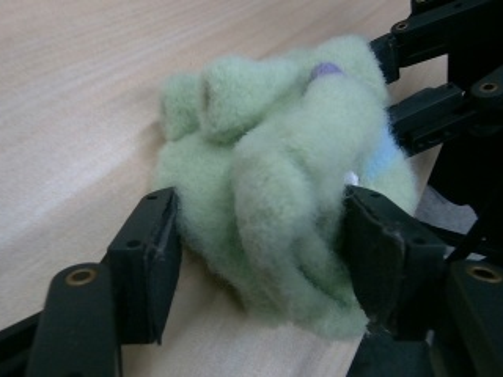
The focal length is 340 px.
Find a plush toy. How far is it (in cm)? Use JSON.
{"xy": [274, 121], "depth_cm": 9.3}
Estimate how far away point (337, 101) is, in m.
0.101
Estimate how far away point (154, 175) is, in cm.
11.6
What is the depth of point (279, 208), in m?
0.088
